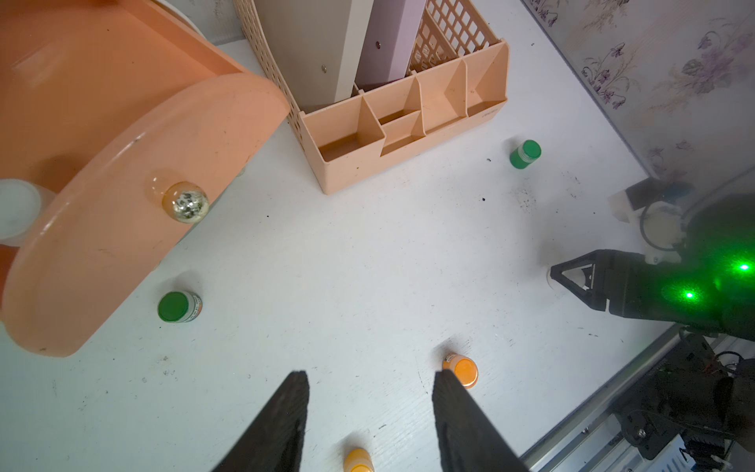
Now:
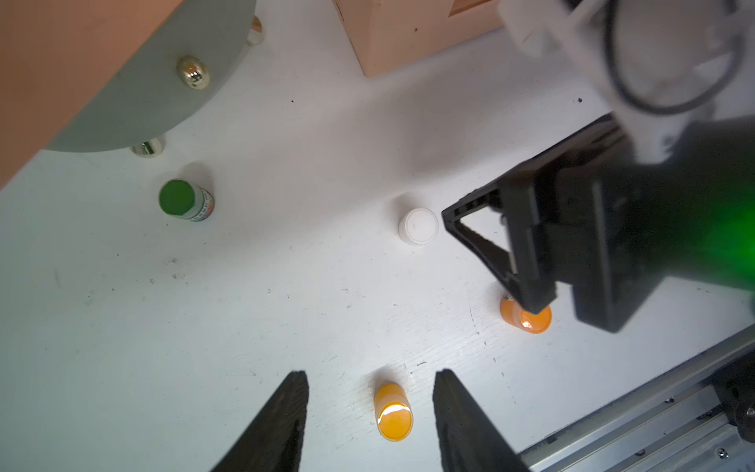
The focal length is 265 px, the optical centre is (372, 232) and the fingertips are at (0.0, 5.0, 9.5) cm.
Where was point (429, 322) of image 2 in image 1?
[386, 388]
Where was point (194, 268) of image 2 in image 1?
[183, 364]
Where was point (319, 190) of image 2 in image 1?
[290, 285]
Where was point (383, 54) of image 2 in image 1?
[337, 182]
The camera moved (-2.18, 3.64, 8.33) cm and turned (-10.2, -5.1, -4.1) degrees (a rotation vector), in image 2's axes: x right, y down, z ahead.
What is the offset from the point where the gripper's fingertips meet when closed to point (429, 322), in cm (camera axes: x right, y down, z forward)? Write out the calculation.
In image 1: (386, 388)
Lens distortion: small
With the camera's turn undone = (386, 388) rotated by (10.2, 5.1, 4.1) degrees = (399, 332)
Shift in x = 399 - 429 = -30 px
Pixels from centre = 399 - 372 = 27 px
Depth = (focal length × move right - pixels from centre × move ahead) / shift = (265 × (-2.18) - 27 × 8.33) / (-30) = (-577.7 - 224.91) / (-30) = -802.61 / (-30) = 26.8 cm
Right of the camera ≈ 5.8 cm
Down from the camera ≈ 8.5 cm
From the fingertips = (right, down, depth) - fingertips = (5.8, 8.5, 26.8) - (0.0, 5.0, 9.5) = (5.8, 3.5, 17.3) cm
Between the fingers? no
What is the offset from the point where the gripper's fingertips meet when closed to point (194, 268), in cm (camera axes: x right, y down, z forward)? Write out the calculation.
In image 1: (183, 364)
Lens distortion: small
With the camera's turn undone = (183, 364) rotated by (10.2, 5.1, 4.1) degrees = (220, 293)
Shift in x = 220 - 194 = 26 px
Pixels from centre = 220 - 372 = -152 px
Depth = (focal length × move right - pixels from centre × move ahead) / shift = (265 × (-2.18) - (-152) × 8.33) / 26 = (-577.7 - (-1266.16)) / 26 = 688.46 / 26 = 26.5 cm
Right of the camera ≈ -17.8 cm
Down from the camera ≈ 3.4 cm
From the fingertips = (right, down, depth) - fingertips = (-17.8, 3.4, 26.5) - (0.0, 5.0, 9.5) = (-17.8, -1.6, 17.0) cm
Between the fingers? no
